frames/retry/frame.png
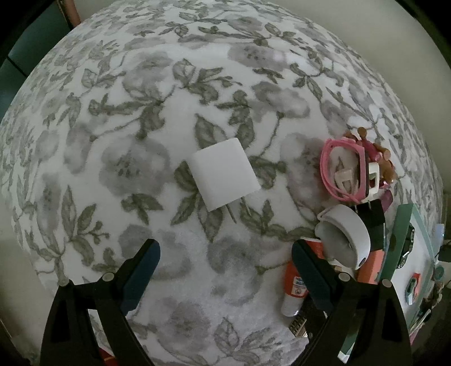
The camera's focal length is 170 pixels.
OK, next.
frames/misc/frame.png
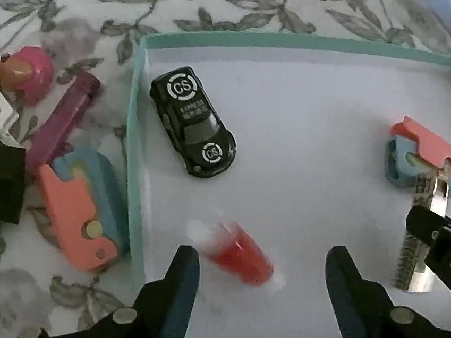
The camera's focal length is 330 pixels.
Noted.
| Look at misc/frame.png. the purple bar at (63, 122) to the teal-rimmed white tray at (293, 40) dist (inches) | 6.6 |
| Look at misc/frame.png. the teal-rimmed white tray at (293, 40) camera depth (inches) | 8.5 |
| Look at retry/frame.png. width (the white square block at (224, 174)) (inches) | 1.6 |
